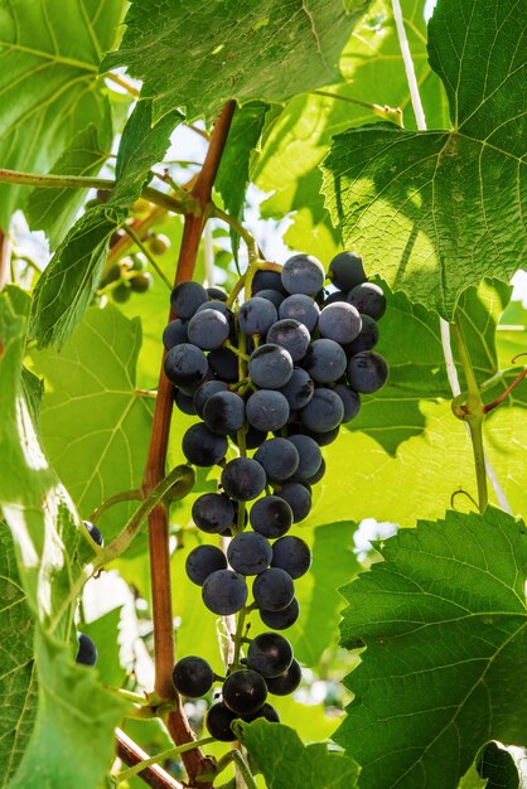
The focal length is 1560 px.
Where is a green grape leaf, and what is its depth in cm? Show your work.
Position in the image: (97, 414)
Opposite edges: (95, 308), (107, 540)
Apparent size = √((107 - 95)² + (540 - 308)²) = 232 px
Real size ≈ 11.0 cm
Distance = focal length · real size / apparent size = 1560 · 11.0 / 232 = 74.0 cm
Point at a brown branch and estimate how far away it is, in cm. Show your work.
Position in the image: (158, 469)
Opposite edges: (188, 771), (228, 106)
Apparent size = √((228 - 188)² + (771 - 106)²) = 666 px
Real size ≈ 25.1 cm
Distance = focal length · real size / apparent size = 1560 · 25.1 / 666 = 58.8 cm
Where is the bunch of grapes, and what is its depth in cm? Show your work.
Position in the image: (276, 441)
Opposite edges: (227, 740), (295, 256)
Apparent size = √((295 - 227)² + (740 - 256)²) = 489 px
Real size ≈ 17.4 cm
Distance = focal length · real size / apparent size = 1560 · 17.4 / 489 = 55.5 cm
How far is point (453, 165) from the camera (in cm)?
60.3
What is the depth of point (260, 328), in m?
0.563
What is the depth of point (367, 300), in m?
0.598
